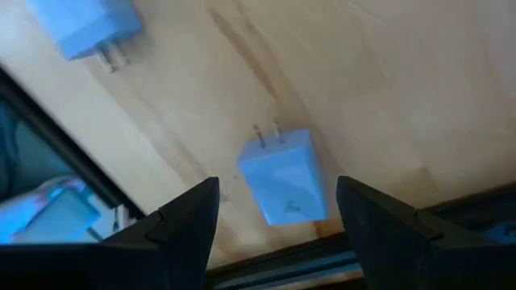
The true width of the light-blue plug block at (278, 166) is 4.4 cm.
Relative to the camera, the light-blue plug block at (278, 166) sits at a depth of 15.4 cm.
